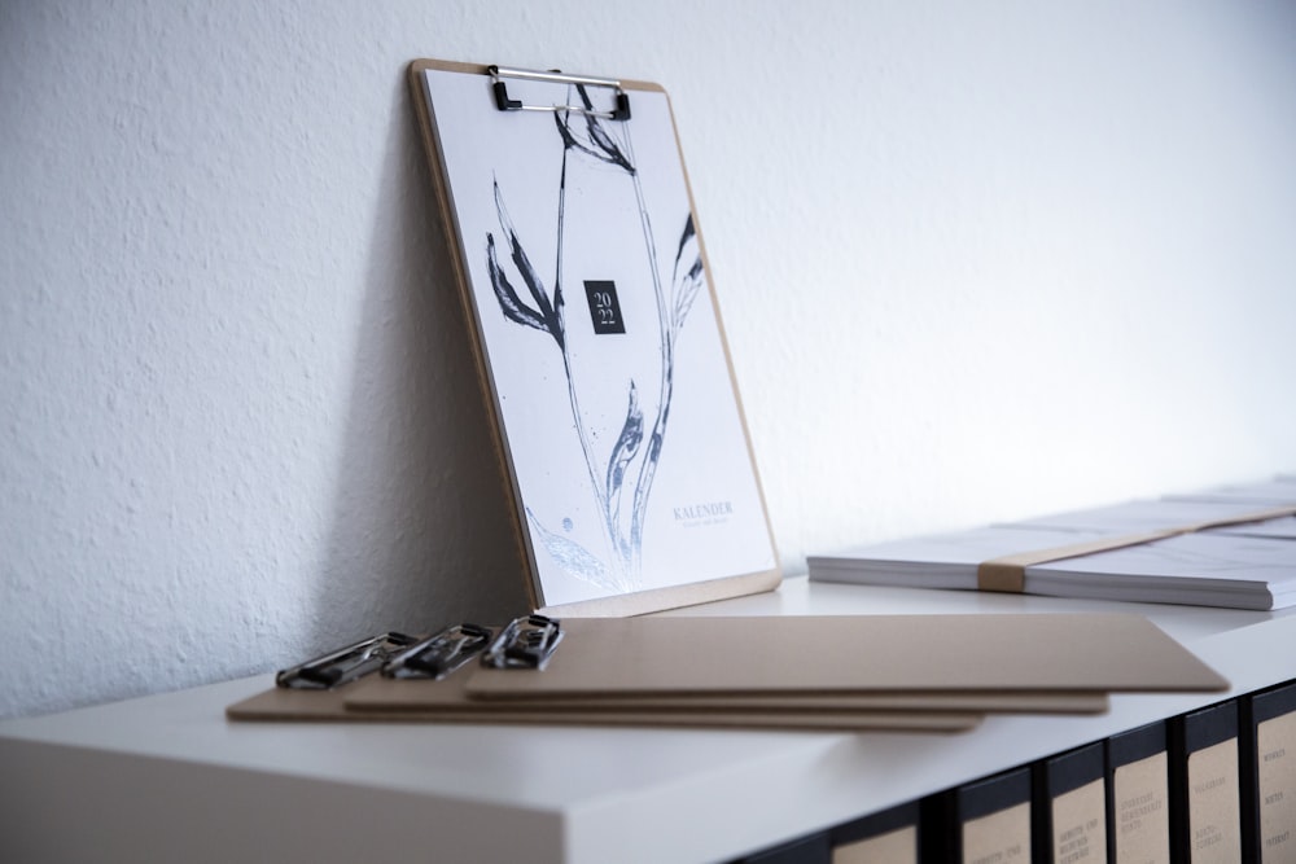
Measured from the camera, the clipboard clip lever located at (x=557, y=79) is 1.697 m away.
